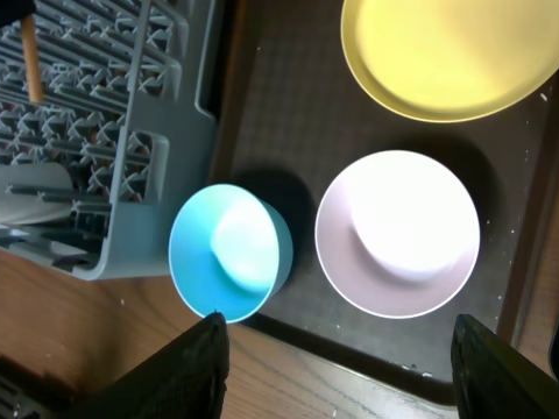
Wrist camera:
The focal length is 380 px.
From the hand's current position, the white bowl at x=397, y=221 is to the right.
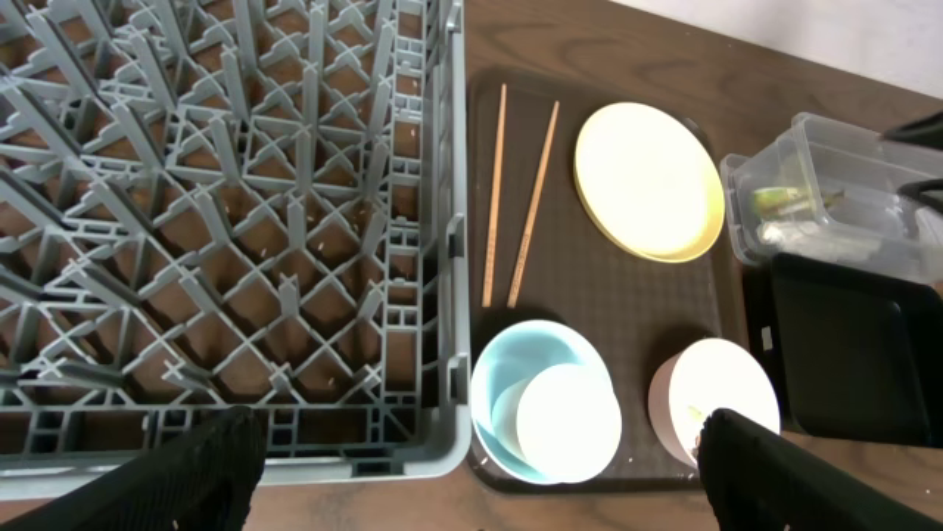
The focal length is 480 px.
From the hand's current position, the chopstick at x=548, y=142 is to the right.
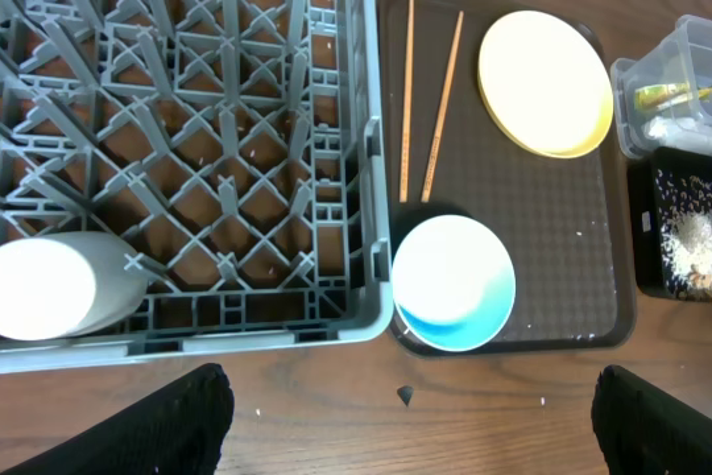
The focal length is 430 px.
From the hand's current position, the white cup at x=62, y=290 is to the left.
